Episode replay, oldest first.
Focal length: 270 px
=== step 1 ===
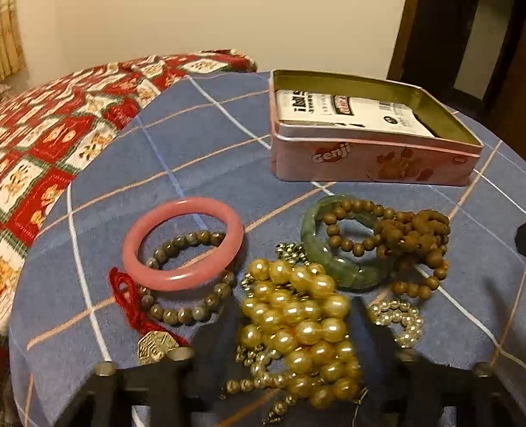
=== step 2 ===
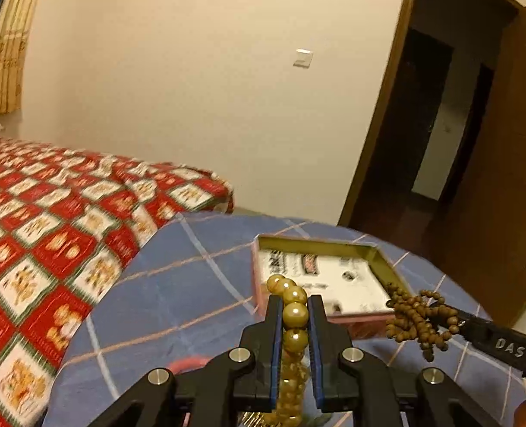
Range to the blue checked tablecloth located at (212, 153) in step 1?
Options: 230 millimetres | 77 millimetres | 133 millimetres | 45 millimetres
230 millimetres
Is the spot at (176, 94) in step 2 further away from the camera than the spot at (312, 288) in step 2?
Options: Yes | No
Yes
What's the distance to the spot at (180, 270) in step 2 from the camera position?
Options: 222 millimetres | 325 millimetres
325 millimetres
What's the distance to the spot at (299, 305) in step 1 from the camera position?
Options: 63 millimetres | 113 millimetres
113 millimetres
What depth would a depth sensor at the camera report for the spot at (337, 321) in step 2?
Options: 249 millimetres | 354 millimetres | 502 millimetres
249 millimetres
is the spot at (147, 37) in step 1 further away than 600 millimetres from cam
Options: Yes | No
Yes
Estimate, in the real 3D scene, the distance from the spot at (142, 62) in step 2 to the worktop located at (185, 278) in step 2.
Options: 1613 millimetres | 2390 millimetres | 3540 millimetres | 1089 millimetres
1613 millimetres
